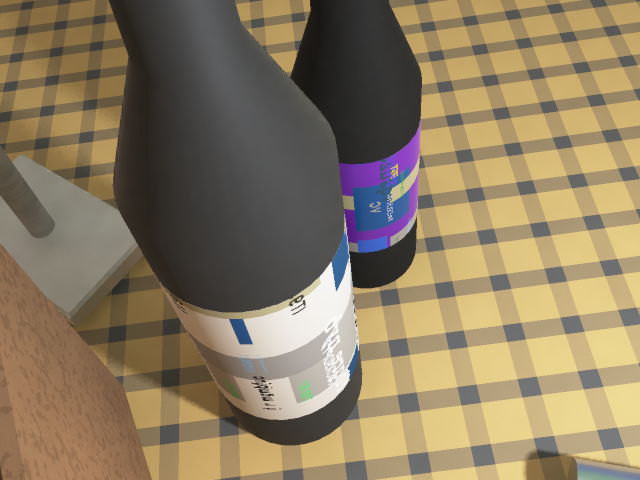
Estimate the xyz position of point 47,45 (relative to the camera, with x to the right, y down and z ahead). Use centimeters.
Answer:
(-21.8, -15.6, 56.8)

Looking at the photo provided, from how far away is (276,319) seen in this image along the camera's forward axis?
25.5 centimetres

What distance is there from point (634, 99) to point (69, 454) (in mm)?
415

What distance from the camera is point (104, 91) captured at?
532mm

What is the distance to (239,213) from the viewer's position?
20.9cm

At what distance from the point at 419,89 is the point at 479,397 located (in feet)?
0.550

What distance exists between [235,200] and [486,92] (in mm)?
334

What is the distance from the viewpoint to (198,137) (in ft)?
0.638

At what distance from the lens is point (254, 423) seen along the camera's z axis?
0.352 meters

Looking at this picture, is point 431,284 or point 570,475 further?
point 431,284

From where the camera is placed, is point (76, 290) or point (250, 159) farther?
point (76, 290)

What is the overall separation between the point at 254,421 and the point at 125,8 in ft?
0.758

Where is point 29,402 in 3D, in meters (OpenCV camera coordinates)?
(-0.095, 0.053, 0.230)

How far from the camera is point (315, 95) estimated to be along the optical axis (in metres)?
0.301

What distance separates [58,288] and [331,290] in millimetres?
222

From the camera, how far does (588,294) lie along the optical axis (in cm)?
40.3

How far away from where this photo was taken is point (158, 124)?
19.4 cm

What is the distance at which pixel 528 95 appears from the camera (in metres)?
0.490

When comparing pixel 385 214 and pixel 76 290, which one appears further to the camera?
pixel 76 290

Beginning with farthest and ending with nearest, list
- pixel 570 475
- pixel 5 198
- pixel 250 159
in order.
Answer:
pixel 5 198 → pixel 570 475 → pixel 250 159

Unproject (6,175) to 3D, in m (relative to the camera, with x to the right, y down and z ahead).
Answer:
(-0.175, -0.036, 0.395)

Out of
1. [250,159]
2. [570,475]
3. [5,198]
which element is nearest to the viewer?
[250,159]

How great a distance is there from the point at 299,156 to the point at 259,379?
0.391 feet
